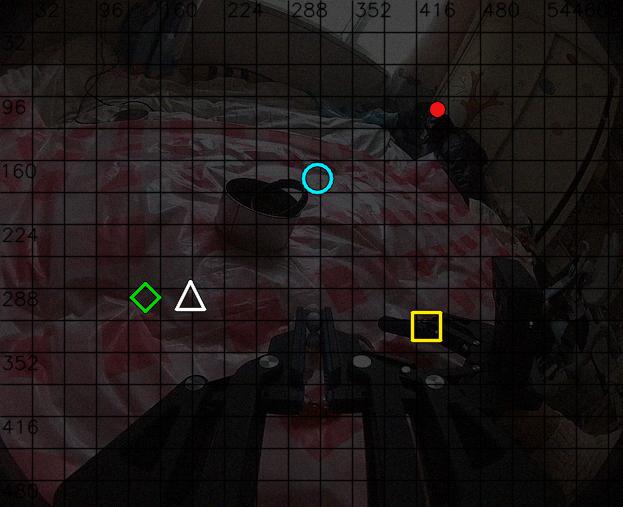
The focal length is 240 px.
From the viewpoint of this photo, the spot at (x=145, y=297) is 17.2 centimeters away.
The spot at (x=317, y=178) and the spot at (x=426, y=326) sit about 37.8 centimeters from each other.
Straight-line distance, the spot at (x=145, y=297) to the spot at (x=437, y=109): 206.7 centimeters.
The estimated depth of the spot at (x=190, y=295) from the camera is 18.6 centimeters.
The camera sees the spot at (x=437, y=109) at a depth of 143.2 centimeters.
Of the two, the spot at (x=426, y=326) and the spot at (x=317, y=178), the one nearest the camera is the spot at (x=426, y=326).
